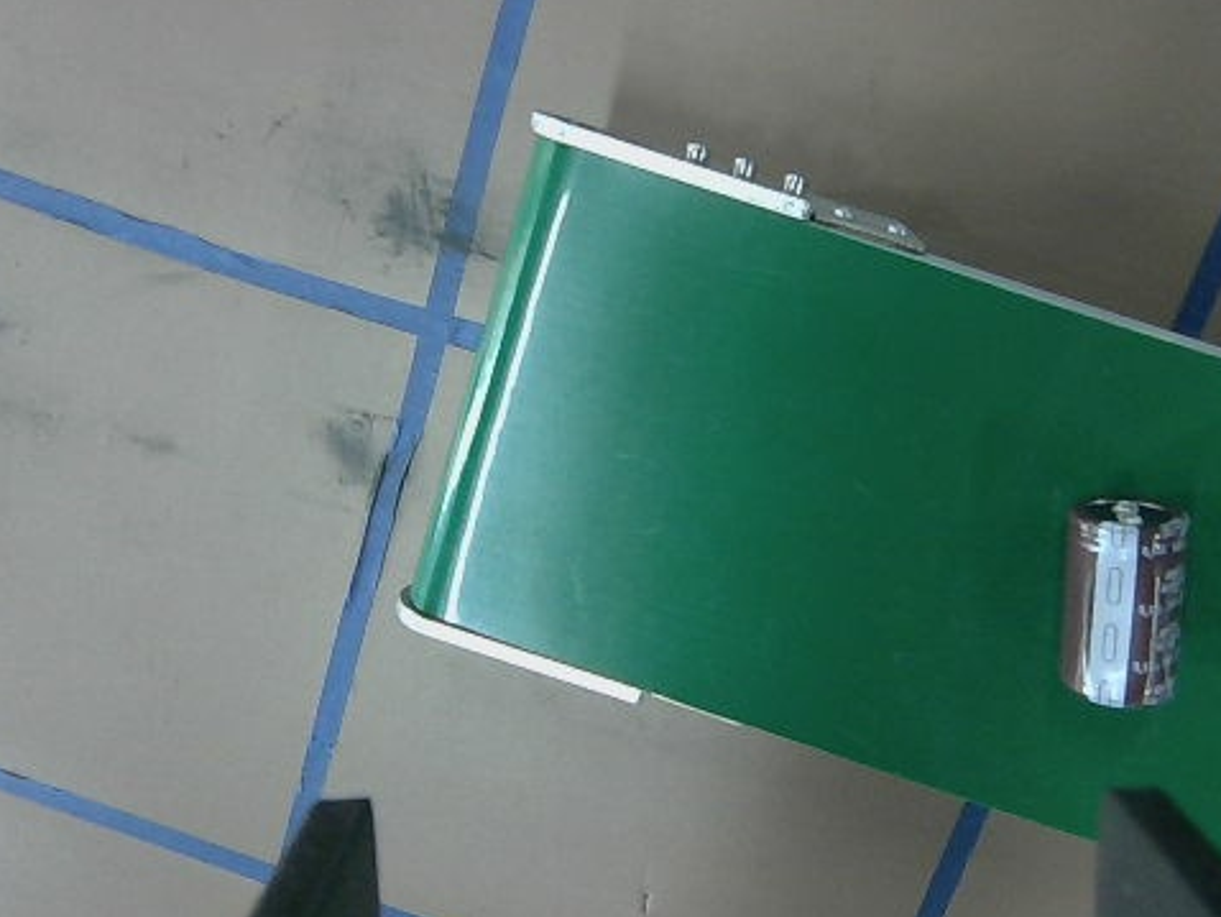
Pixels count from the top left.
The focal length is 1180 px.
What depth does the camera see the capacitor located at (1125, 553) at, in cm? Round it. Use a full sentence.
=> The distance between the lens and the capacitor located at (1125, 553) is 32 cm.
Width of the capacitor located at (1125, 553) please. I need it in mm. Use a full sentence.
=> A gripper closing on the capacitor located at (1125, 553) needs an opening of about 30 mm.
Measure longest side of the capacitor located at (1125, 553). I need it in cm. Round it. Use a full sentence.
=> The longest measurement of the capacitor located at (1125, 553) is around 6 cm.
